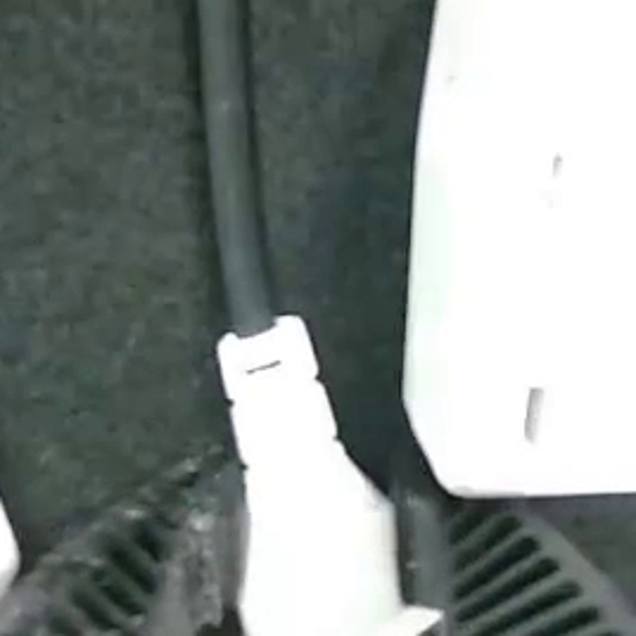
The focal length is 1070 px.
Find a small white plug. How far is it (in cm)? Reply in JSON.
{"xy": [326, 615], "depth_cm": 11.4}
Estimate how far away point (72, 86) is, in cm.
10.1
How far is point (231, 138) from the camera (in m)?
0.10
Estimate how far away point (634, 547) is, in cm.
13.4
